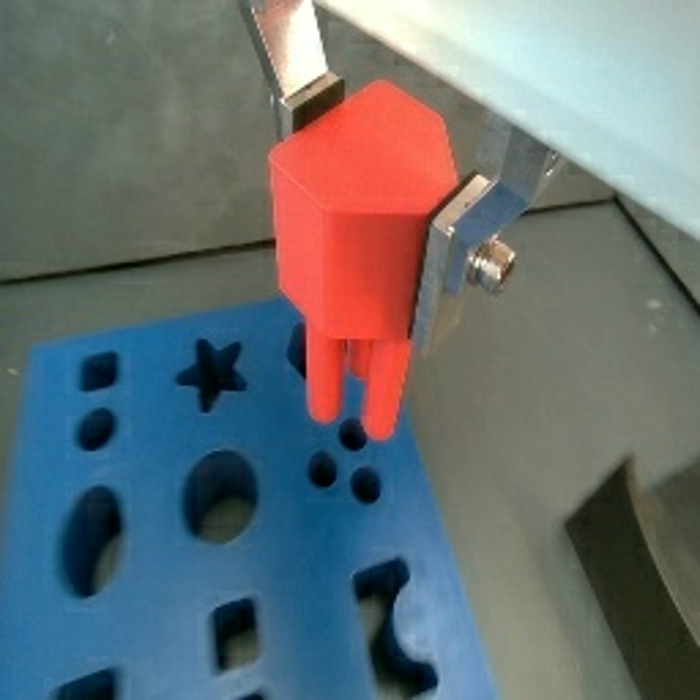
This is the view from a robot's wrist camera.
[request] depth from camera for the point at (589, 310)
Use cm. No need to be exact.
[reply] About 41 centimeters from the camera.
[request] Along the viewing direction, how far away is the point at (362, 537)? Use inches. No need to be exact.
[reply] Around 9 inches.
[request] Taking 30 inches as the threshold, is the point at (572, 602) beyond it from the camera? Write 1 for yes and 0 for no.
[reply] 0
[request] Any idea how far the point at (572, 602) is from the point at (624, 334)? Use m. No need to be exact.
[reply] About 0.22 meters apart.
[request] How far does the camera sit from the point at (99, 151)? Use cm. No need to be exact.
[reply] Roughly 36 centimeters from the viewpoint.
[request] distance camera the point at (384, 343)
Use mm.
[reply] The camera is 155 millimeters from the point at (384, 343).
